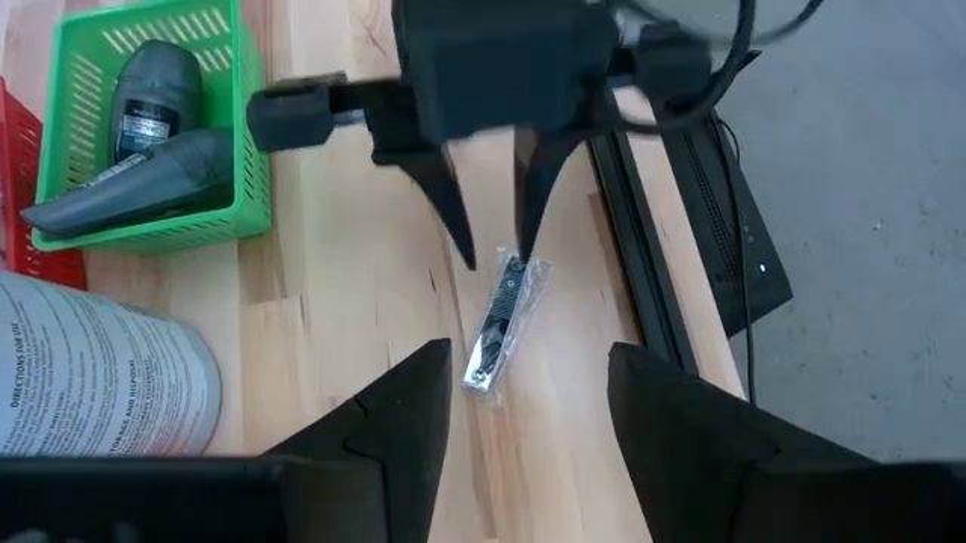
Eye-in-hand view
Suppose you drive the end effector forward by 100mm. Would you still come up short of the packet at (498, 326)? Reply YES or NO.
YES
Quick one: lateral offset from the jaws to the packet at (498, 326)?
left by 2mm
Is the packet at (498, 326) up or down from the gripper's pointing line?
down
